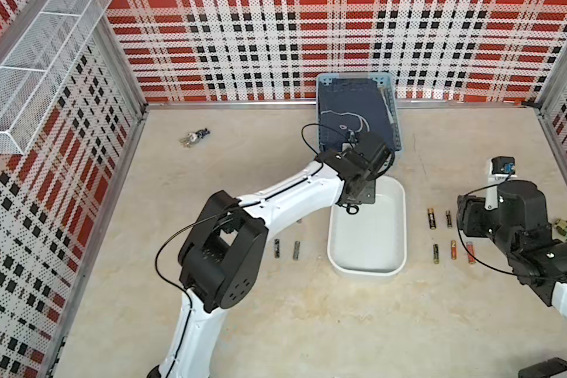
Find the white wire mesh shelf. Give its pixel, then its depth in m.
(11, 110), 0.707 m
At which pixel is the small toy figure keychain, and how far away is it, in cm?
(187, 140), 113.0 cm
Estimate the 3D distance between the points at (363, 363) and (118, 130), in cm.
87.5
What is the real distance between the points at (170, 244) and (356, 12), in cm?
76.6
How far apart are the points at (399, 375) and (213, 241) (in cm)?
46.6
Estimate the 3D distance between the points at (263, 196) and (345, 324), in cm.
41.2
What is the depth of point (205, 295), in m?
0.548
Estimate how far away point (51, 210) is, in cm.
88.9
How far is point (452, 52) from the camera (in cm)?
117.0
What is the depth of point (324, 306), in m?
0.877
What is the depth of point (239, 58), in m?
1.176
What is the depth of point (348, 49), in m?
1.172
